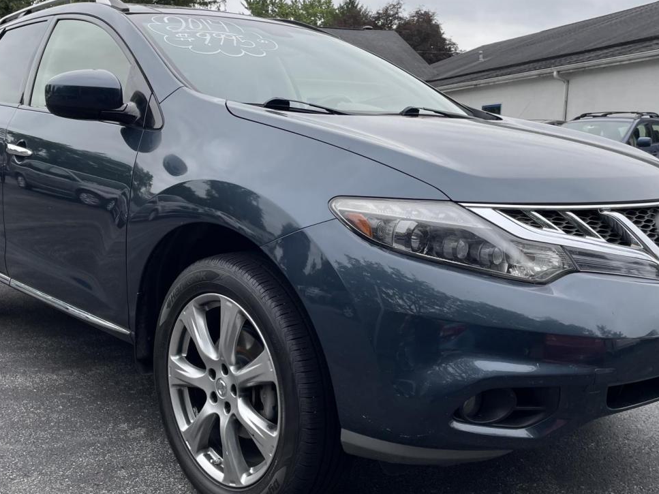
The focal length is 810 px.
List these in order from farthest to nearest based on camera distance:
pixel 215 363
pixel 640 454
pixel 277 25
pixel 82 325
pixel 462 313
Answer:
1. pixel 82 325
2. pixel 277 25
3. pixel 640 454
4. pixel 215 363
5. pixel 462 313

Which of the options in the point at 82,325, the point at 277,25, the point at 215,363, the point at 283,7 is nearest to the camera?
the point at 215,363

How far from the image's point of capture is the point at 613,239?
221cm

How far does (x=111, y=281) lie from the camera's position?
9.55 ft

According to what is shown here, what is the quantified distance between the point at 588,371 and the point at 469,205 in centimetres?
50

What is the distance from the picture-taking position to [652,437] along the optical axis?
3.23 metres

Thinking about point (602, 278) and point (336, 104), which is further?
point (336, 104)

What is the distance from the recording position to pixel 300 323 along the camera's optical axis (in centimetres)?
221

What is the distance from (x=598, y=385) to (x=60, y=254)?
2119 mm

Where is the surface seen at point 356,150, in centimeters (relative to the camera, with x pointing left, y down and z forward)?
(-7, -27, 224)

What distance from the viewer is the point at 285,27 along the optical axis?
154 inches

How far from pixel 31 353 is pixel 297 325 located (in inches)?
96.0

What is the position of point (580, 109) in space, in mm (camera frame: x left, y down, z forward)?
(-6731, -3699, 21981)

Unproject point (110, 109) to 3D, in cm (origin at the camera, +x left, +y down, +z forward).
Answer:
(77, -48, 279)

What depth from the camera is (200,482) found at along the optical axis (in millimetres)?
2521

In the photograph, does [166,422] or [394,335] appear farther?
[166,422]

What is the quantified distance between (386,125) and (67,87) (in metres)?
1.12

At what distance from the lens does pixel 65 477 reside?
2.70 meters

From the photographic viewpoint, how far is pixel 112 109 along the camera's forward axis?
2795mm

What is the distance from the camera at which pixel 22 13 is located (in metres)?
4.35

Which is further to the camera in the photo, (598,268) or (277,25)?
(277,25)

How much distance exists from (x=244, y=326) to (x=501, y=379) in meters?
0.78

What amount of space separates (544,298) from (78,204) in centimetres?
183
